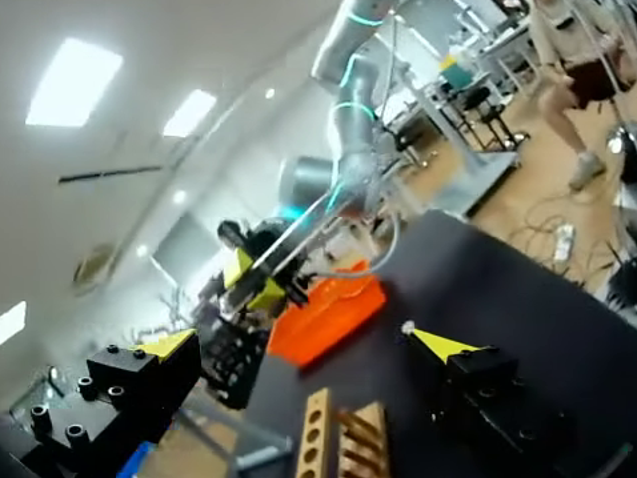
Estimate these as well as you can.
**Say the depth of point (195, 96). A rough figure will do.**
around 2.5 meters

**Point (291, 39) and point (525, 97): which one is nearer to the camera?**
point (525, 97)

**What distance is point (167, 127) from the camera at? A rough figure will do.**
around 2.6 meters

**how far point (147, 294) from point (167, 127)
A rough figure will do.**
around 4.1 meters

